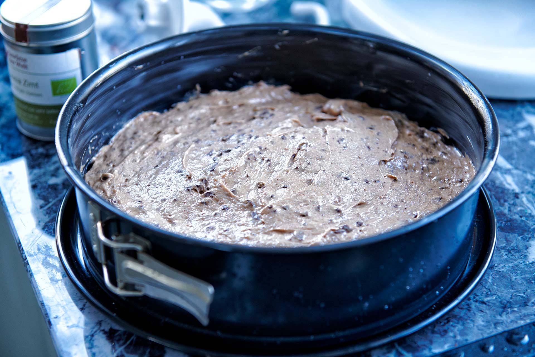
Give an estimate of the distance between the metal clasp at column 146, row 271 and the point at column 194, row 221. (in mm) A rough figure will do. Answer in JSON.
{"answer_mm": 85}

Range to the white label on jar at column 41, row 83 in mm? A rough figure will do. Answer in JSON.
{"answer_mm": 579}

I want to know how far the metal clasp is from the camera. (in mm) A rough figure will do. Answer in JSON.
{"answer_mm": 424}

